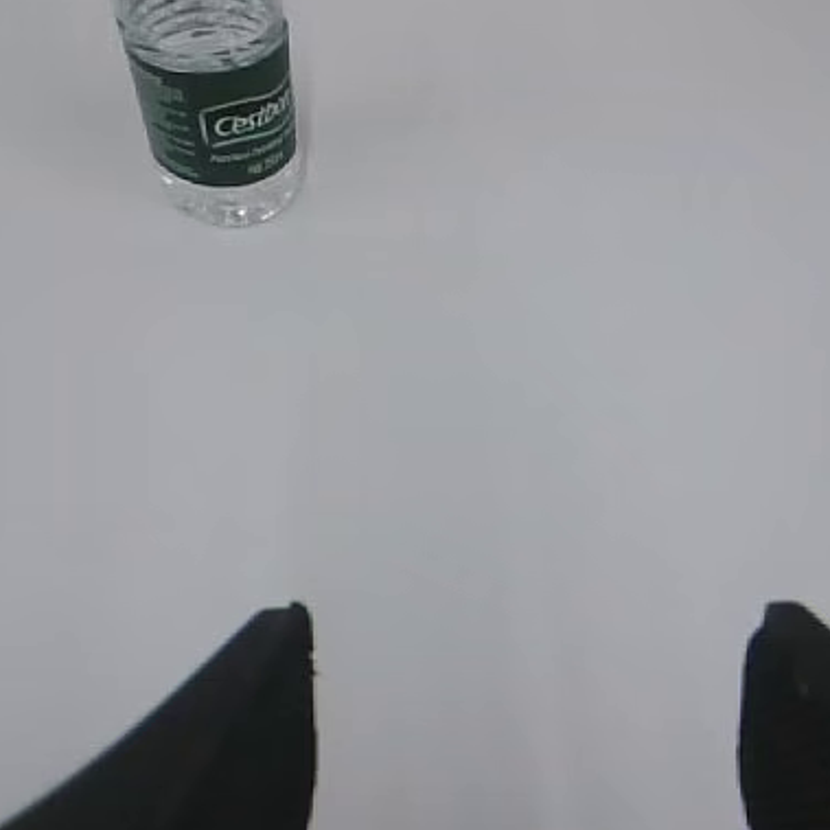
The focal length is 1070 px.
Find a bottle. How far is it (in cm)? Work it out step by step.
Position in the image: (200, 7)
Opposite edges: (136, 87), (290, 52)
Size in pixels = sqrt((290 - 136)^2 + (87 - 52)^2) = 158 px
Actual size: about 5.6 cm
Depth = focal length * actual size / size in pixels = 1070 * 5.6 / 158 = 37.9 cm
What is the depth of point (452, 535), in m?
0.365
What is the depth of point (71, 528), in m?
0.357
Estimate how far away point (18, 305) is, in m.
0.411
